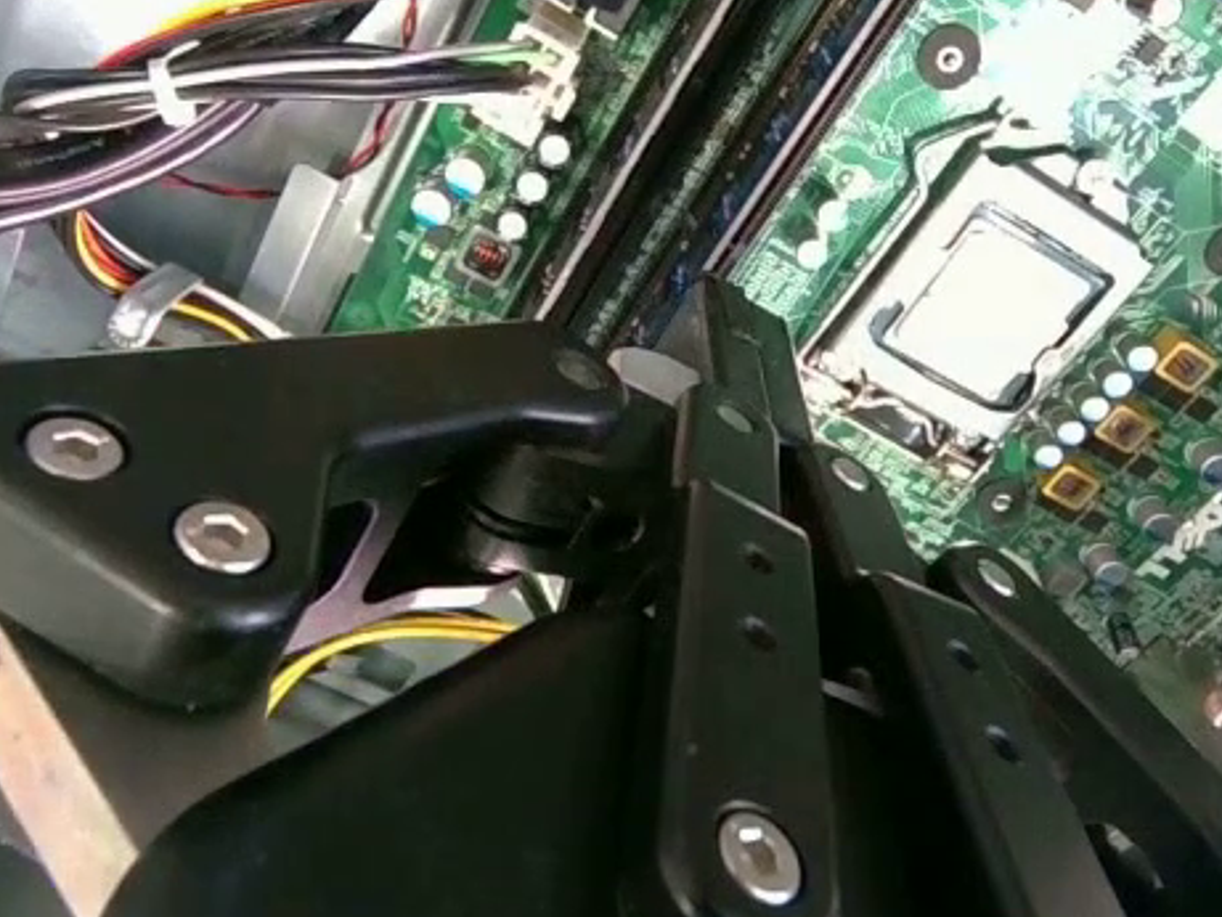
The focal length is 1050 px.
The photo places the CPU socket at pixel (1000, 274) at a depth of 8.5in.
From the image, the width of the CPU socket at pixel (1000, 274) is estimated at 1.9in.
